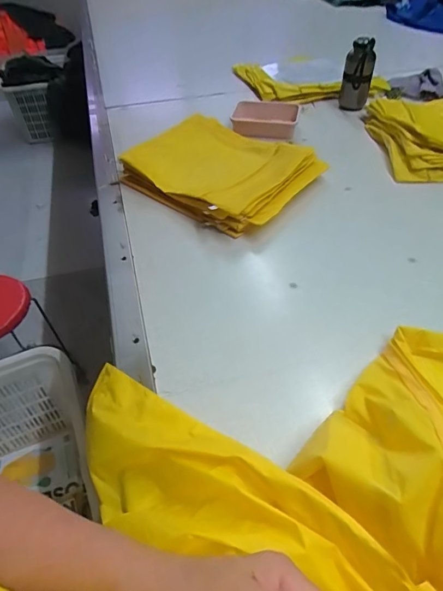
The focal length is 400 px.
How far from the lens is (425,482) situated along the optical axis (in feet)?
1.150

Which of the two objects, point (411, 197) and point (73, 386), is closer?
point (411, 197)

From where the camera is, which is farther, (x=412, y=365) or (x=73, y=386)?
(x=73, y=386)

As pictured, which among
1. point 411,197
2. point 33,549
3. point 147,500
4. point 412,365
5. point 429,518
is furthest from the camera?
point 411,197

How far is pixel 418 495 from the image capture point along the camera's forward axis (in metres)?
0.347

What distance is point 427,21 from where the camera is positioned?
1.930 m

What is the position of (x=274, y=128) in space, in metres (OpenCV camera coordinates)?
(0.139, -0.441, 1.053)

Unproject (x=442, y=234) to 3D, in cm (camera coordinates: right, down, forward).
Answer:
(41.4, -11.5, 74.8)

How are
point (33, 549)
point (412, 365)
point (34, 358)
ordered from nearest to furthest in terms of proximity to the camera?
1. point (33, 549)
2. point (412, 365)
3. point (34, 358)

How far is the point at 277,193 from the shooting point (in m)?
0.802

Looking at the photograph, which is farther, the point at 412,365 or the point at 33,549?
the point at 412,365

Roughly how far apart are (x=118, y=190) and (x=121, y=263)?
245 millimetres

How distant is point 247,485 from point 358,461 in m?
0.111

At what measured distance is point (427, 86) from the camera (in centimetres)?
122.9

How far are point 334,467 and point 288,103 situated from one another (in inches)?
40.34

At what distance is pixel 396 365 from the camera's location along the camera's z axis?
0.516 metres

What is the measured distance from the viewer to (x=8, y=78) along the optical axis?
7.034ft

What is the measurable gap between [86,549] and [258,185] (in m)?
0.715

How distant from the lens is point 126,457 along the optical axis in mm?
457

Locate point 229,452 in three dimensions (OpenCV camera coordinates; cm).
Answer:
(0.9, 15.8, 40.3)

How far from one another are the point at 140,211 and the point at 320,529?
65.3cm

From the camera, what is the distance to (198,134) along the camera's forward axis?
0.939 meters
